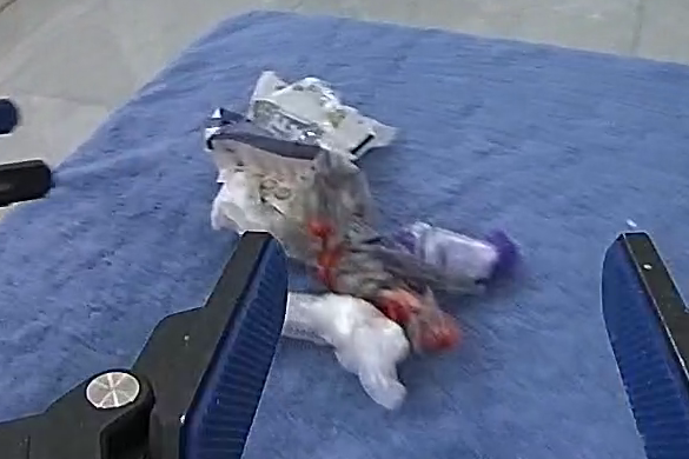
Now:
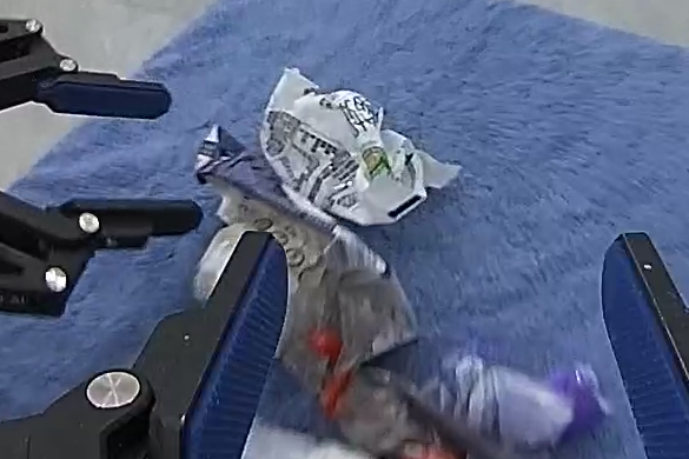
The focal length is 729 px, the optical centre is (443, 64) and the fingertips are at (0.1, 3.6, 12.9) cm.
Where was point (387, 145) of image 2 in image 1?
[344, 111]
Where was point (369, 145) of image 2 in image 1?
[331, 109]
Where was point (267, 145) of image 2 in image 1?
[254, 121]
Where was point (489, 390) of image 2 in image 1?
[437, 240]
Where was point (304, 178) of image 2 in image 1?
[284, 141]
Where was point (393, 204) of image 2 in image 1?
[353, 143]
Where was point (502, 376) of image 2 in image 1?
[446, 233]
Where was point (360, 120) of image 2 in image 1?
[324, 95]
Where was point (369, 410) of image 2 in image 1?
[355, 266]
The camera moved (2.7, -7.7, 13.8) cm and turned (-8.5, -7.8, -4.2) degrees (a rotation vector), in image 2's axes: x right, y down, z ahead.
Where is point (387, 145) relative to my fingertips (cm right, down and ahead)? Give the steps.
Match in image 1: (344, 111)
Lens distortion: small
Corrected for the turn = (344, 111) rotated by (8.5, 7.8, 4.2) degrees = (445, -1)
Disparity in y = -1 - 145 = -146 px
Pixels from centre = -1 - 64 = -65 px
Depth = (focal length * move down - pixels from centre * move ahead) / disparity = (729 * (-7.7) - (-65) * 13.8) / (-146) = (-5613.3 - (-897)) / (-146) = -4716.3 / (-146) = 32.3 cm
Right of the camera = (x - centre x) * depth / focal length = (387 - 443) * 32.3 / 729 = -2.5 cm
Down from the camera = (y - centre y) * depth / focal length = (145 - 64) * 32.3 / 729 = 3.6 cm
Offset = (right, down, depth) - fingertips = (-2.5, 3.6, 32.3) - (0.1, 3.6, 12.9) = (-2.6, 0.0, 19.4) cm
Between the fingers? no
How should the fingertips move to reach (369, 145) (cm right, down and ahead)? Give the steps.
Match in image 1: (331, 109)
Lens distortion: small
Corrected for the turn = (331, 109) rotated by (8.5, 7.8, 4.2) degrees = (432, -4)
Disparity in y = -4 - 145 = -149 px
Pixels from centre = -4 - 64 = -68 px
Depth = (focal length * move down - pixels from centre * move ahead) / disparity = (729 * (-7.7) - (-68) * 13.8) / (-149) = (-5613.3 - (-938.4)) / (-149) = -4674.9 / (-149) = 31.4 cm
Right of the camera = (x - centre x) * depth / focal length = (369 - 443) * 31.4 / 729 = -3.2 cm
Down from the camera = (y - centre y) * depth / focal length = (145 - 64) * 31.4 / 729 = 3.5 cm
Offset = (right, down, depth) - fingertips = (-3.2, 3.5, 31.4) - (0.1, 3.6, 12.9) = (-3.3, -0.1, 18.5) cm
Between the fingers? no
